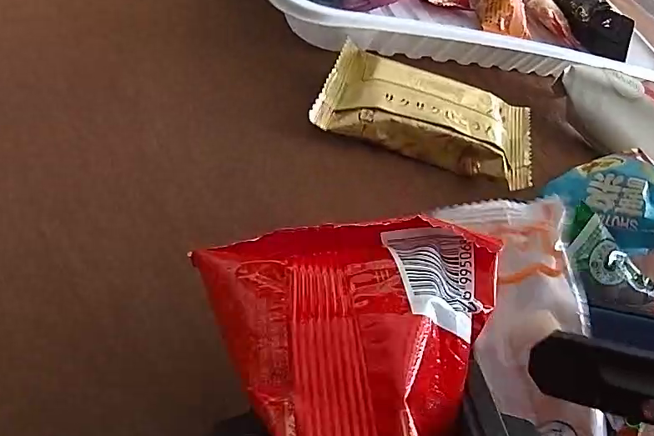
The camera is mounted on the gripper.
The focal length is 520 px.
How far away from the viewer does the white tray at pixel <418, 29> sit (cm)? 25 centimeters or so.
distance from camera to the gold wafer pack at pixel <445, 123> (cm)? The depth is 22 centimeters.
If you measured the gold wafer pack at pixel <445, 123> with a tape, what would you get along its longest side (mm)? Best guess, 104 millimeters.
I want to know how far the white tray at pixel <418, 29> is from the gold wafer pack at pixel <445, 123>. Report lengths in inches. Roughly 3 inches.
